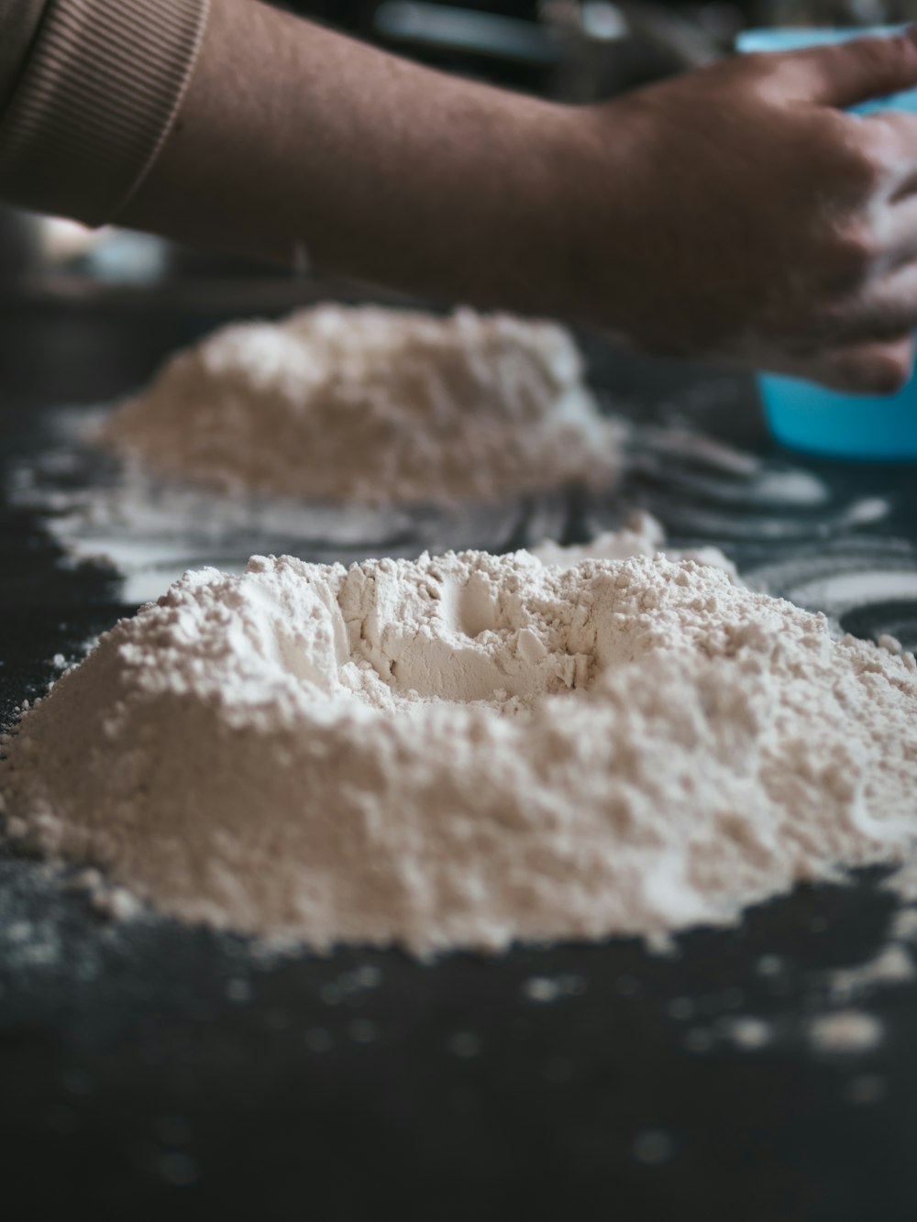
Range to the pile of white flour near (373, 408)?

It's roughly 82.9 cm from the lens.

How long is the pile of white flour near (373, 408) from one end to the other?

22.0 cm end to end.

